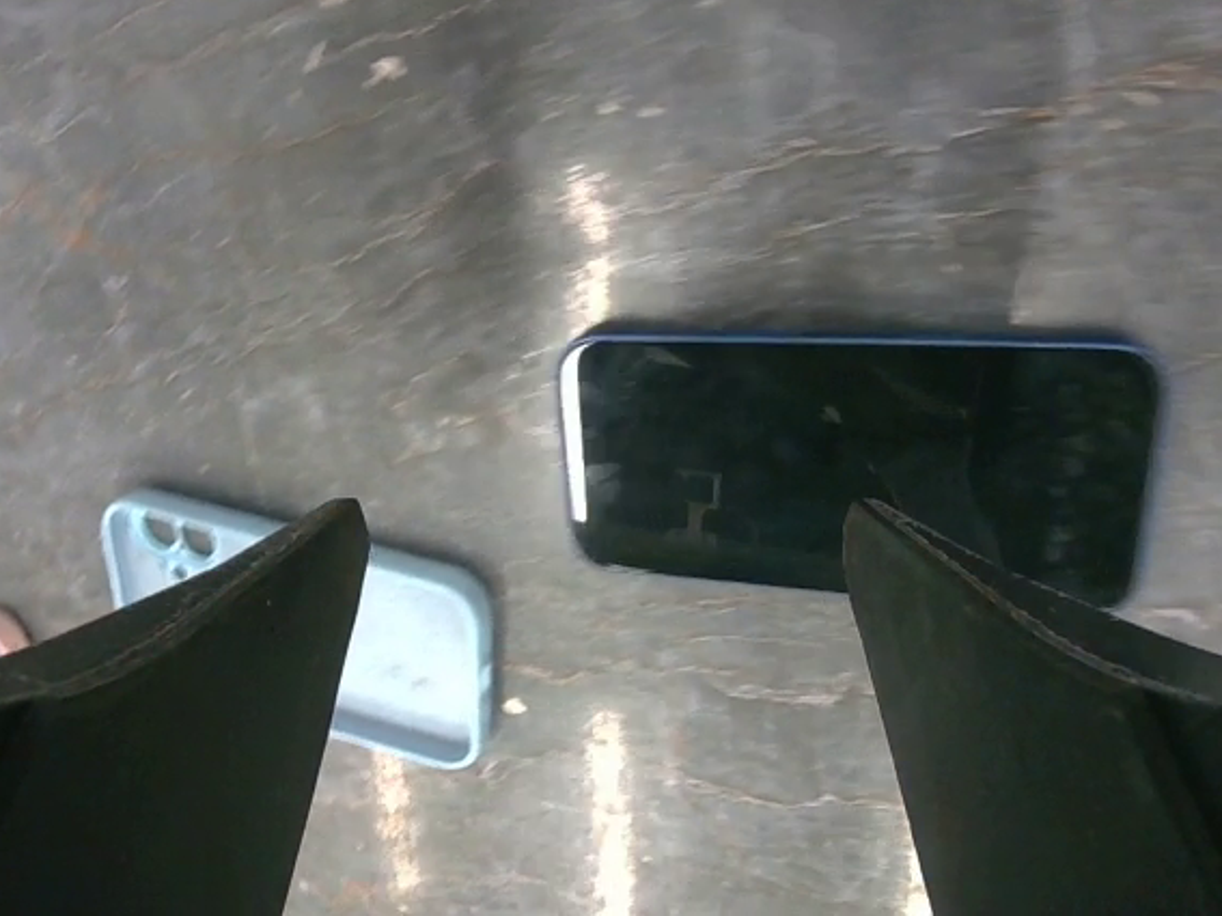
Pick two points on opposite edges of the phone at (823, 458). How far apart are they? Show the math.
Physical span ≈ 14.5 cm
Edges: (564, 447), (1149, 474)
Span in the image = sqrt((1149 - 564)^2 + (474 - 447)^2) = 586 px
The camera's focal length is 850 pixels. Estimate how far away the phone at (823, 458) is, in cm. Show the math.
Depth = focal length * physical span / span in the image = 850 * 14.5 / 586 = 21.0 cm
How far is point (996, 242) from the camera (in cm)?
19.6
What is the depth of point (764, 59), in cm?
19.9
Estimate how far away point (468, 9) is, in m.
0.22
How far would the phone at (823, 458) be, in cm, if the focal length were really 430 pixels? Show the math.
Depth = focal length * physical span / span in the image = 430 * 14.5 / 586 = 10.6 cm
